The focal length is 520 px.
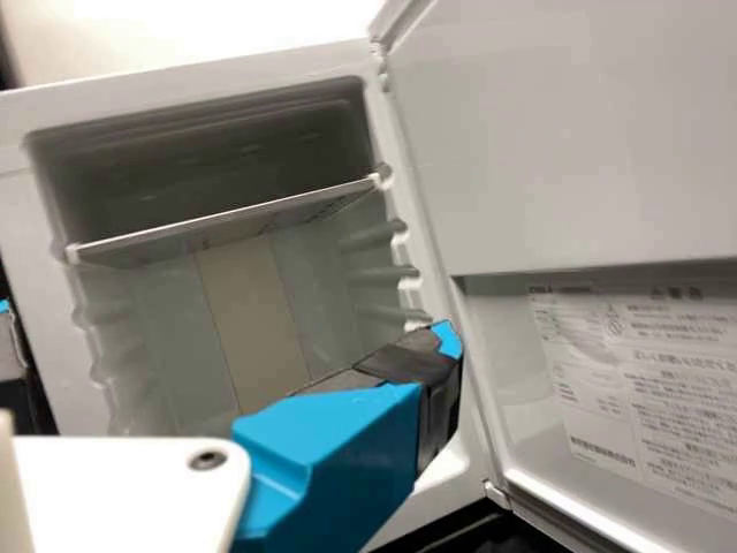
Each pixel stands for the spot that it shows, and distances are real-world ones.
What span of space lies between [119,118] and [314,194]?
5.38 inches

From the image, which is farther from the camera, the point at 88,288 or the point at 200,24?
the point at 200,24

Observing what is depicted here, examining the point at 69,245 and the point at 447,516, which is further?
the point at 447,516

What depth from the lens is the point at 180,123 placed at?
362 millimetres

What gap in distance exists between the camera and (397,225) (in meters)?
0.401

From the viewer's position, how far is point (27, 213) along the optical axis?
324 millimetres

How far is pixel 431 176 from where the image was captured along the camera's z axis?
40.5 centimetres

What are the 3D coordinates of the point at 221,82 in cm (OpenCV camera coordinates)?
(-9.8, -13.1, 35.6)

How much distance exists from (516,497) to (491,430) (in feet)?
0.185

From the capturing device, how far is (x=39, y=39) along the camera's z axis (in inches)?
19.25

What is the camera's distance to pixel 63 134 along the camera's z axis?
33.6cm

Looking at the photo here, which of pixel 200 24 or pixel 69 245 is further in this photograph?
pixel 200 24

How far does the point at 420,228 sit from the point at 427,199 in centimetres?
2.5

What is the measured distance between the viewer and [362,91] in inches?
15.45

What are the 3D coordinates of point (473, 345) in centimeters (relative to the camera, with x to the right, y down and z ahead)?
(8.8, 5.7, 41.5)

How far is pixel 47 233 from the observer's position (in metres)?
0.327

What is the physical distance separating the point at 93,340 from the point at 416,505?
260 millimetres
